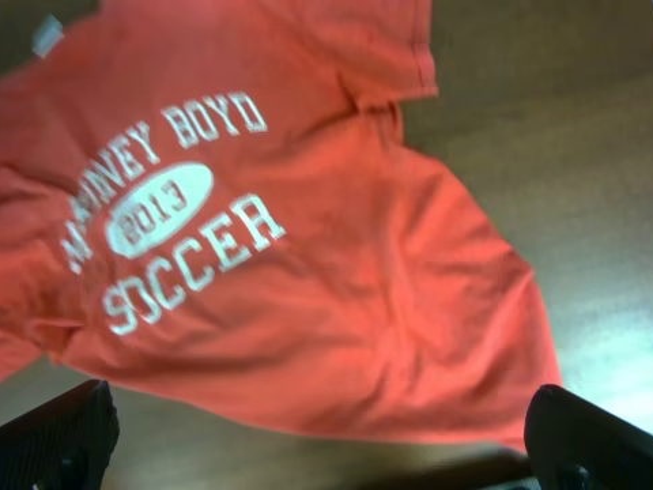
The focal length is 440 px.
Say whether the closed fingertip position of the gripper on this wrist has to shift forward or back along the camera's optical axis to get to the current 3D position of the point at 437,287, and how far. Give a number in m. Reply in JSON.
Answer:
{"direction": "forward", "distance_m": 0.331}

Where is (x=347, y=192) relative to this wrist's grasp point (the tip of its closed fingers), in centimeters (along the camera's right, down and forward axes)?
(2.2, -8.6, 33.9)

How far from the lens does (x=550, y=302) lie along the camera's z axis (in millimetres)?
418

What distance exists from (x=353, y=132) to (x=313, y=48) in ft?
0.307

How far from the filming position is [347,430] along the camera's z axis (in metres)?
0.436

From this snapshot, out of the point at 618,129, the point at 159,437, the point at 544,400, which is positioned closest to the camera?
the point at 544,400

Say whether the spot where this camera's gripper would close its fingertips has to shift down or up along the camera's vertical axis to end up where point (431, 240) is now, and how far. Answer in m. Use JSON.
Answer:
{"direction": "up", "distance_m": 0.039}

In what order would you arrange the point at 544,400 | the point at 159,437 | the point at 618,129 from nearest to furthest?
1. the point at 544,400
2. the point at 618,129
3. the point at 159,437

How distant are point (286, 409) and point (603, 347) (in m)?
0.307

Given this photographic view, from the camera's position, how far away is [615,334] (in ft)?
1.353

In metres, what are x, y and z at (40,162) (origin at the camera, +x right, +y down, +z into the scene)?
(-0.308, -0.089, 0.466)

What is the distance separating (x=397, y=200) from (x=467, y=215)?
0.220 feet

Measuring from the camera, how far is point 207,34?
446mm

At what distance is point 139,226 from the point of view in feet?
1.492

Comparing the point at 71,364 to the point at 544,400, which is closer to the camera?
the point at 544,400

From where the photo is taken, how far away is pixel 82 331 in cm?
45.9

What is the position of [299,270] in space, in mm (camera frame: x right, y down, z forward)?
(-26, 25, 439)

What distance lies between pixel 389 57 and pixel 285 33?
10.7 centimetres

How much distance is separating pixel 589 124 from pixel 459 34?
0.486 feet

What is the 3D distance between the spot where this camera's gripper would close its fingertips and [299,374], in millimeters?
354

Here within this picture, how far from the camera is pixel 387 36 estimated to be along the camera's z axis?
42.7 cm

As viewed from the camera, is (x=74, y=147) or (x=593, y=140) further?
(x=74, y=147)

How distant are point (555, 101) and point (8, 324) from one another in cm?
59.9

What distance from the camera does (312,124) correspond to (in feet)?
1.432

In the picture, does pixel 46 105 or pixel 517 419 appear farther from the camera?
pixel 46 105

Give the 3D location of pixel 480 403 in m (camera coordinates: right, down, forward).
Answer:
(0.147, 0.150, 0.420)

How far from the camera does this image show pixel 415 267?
1.406ft
